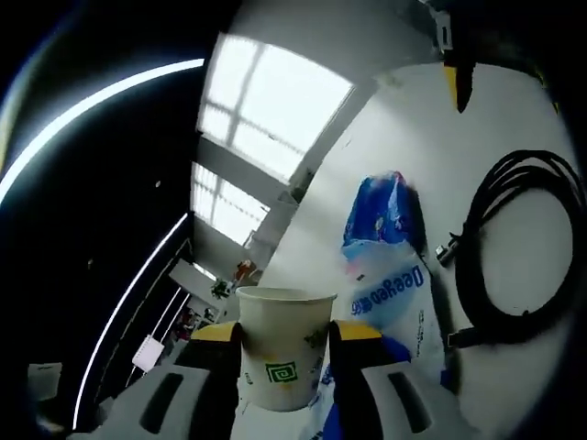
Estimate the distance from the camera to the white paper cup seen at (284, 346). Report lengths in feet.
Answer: 0.3 ft
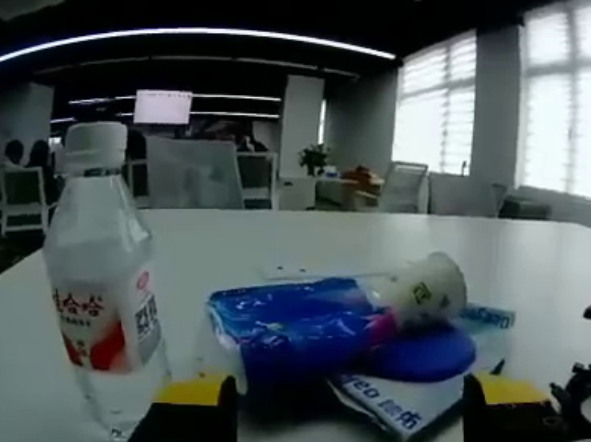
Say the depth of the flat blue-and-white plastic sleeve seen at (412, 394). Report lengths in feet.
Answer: 0.6 ft
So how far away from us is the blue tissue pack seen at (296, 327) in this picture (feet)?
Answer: 0.6 ft
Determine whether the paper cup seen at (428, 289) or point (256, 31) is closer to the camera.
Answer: The paper cup seen at (428, 289)
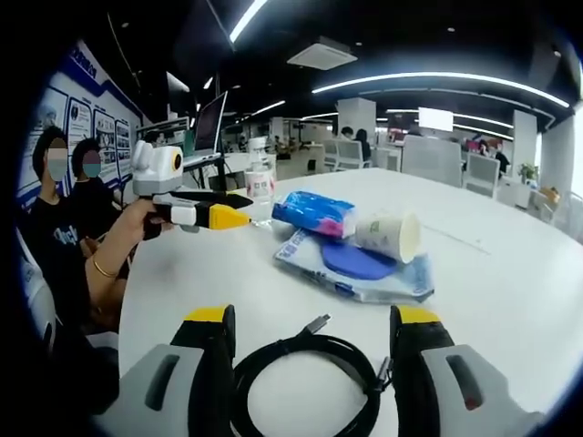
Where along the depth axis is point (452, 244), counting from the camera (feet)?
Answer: 1.0 ft
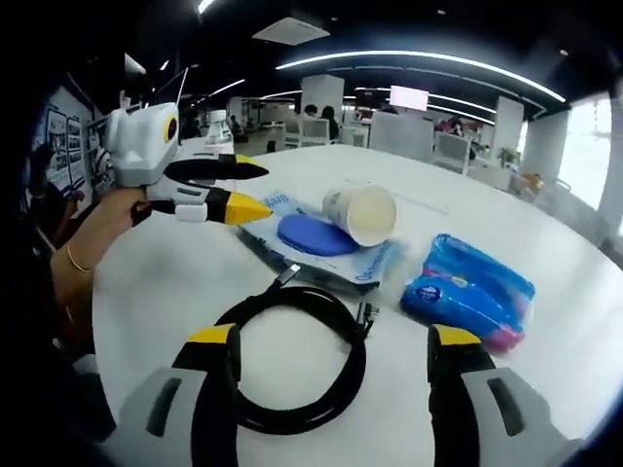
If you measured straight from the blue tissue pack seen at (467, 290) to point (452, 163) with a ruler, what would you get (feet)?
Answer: 8.1 ft
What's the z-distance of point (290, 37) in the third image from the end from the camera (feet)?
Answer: 12.7 ft
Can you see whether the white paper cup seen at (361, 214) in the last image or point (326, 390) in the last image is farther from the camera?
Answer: The white paper cup seen at (361, 214) in the last image
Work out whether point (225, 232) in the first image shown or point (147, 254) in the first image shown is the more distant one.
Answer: Point (225, 232) in the first image shown
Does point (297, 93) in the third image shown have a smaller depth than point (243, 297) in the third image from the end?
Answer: No
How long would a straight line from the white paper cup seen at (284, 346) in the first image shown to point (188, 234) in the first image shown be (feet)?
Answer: 19.1 ft
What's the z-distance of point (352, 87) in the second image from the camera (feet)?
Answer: 19.7 ft
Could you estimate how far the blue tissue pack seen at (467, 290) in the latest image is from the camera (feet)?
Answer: 0.5 ft
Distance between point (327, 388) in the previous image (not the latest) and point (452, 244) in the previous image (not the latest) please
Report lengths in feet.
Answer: 1.1 ft
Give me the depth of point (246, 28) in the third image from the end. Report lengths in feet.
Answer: 12.2 ft
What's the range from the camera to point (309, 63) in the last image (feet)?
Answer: 13.0 ft
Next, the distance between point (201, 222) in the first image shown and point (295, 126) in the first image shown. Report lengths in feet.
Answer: 11.5 ft
